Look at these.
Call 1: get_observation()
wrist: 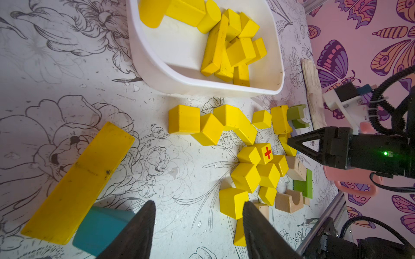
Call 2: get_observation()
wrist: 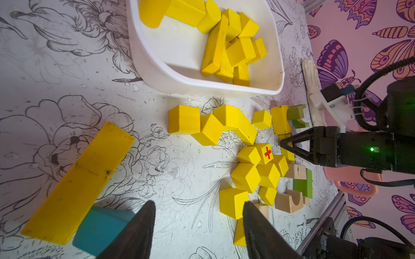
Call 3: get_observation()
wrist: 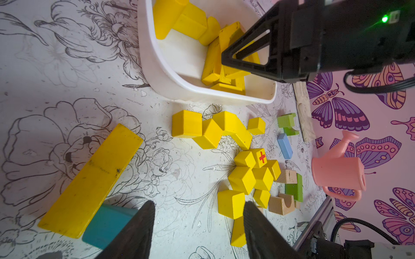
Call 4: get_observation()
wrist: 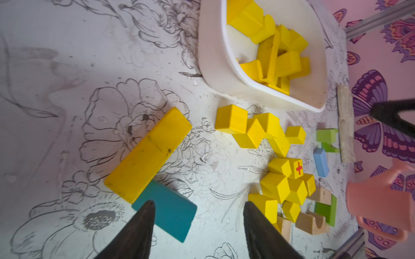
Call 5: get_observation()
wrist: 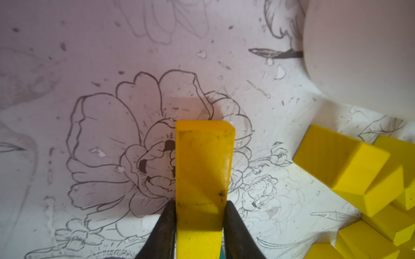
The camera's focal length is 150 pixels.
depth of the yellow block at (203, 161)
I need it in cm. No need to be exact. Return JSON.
{"estimate_cm": 7}
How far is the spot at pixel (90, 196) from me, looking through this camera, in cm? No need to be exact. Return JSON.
{"estimate_cm": 8}
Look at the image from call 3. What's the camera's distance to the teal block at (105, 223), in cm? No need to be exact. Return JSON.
{"estimate_cm": 13}
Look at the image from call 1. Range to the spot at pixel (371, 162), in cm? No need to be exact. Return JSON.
{"estimate_cm": 23}
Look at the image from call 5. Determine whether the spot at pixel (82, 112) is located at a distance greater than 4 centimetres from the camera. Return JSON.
{"estimate": true}
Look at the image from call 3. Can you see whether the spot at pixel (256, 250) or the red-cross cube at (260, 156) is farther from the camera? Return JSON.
{"estimate": "red-cross cube at (260, 156)"}
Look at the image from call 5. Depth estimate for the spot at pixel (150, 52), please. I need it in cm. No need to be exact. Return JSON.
{"estimate_cm": 7}
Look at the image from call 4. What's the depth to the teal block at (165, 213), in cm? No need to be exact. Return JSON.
{"estimate_cm": 13}
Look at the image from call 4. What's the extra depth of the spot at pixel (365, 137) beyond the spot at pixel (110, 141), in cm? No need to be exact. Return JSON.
{"estimate_cm": 41}
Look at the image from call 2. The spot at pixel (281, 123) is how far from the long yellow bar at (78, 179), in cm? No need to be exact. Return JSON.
{"estimate_cm": 35}
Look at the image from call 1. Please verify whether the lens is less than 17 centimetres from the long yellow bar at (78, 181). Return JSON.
{"estimate": true}
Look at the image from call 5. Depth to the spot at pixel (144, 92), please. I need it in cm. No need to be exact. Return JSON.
{"estimate_cm": 7}
